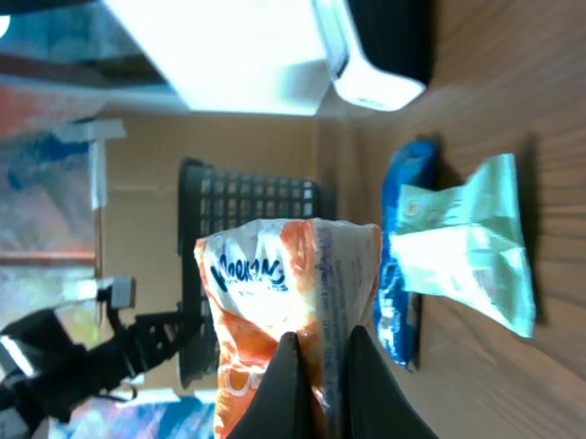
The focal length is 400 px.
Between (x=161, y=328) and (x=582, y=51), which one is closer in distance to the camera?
(x=582, y=51)

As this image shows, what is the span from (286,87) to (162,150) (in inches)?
17.57

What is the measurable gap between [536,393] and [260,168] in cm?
104.9

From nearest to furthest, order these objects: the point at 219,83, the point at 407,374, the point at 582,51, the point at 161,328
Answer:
the point at 582,51 < the point at 407,374 < the point at 161,328 < the point at 219,83

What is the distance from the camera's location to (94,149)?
3.839ft

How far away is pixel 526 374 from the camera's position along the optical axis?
0.607ft

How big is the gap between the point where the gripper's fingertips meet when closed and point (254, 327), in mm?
23

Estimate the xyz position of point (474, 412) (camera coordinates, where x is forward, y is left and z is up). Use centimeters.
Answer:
(23.4, -11.1, -11.8)

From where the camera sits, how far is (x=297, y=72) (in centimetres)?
85.2

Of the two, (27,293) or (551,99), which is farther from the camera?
(27,293)

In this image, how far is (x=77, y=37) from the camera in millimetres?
1145

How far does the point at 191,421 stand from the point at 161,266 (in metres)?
0.48

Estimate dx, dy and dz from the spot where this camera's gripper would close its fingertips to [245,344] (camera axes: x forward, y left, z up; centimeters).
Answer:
(1.9, 1.9, -0.1)

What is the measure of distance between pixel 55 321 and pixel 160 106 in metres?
0.82

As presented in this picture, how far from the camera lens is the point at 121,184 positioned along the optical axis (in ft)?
3.86

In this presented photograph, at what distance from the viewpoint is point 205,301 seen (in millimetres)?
694

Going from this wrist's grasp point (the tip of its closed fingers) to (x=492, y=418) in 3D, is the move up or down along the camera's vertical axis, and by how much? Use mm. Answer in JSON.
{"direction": "down", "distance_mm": 78}

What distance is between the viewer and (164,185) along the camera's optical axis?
118.1cm

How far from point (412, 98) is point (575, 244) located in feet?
0.71

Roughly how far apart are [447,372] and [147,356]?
37.4 centimetres

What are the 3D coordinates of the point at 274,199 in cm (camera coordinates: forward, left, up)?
(73.3, 3.4, 3.7)

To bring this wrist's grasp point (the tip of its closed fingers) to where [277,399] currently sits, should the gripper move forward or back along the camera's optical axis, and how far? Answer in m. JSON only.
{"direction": "back", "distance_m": 0.030}

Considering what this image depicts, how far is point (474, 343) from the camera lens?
0.23 m

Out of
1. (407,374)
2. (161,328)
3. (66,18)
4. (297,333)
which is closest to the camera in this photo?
(297,333)

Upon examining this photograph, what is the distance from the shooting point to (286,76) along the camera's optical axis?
2.864 ft

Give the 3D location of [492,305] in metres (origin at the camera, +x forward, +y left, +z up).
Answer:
(0.177, -0.092, -0.040)
